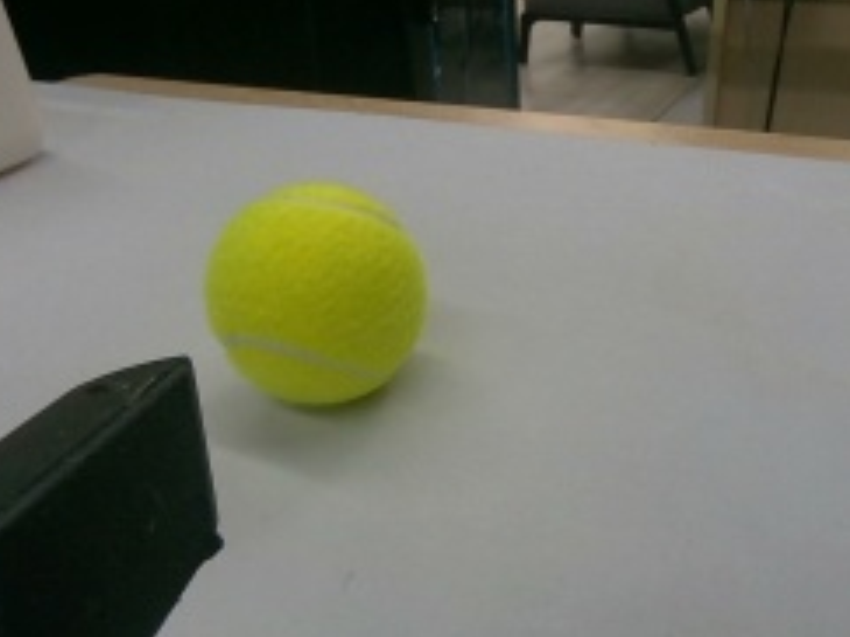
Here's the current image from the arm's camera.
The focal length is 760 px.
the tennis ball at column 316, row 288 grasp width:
0.062 m
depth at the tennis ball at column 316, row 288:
0.209 m
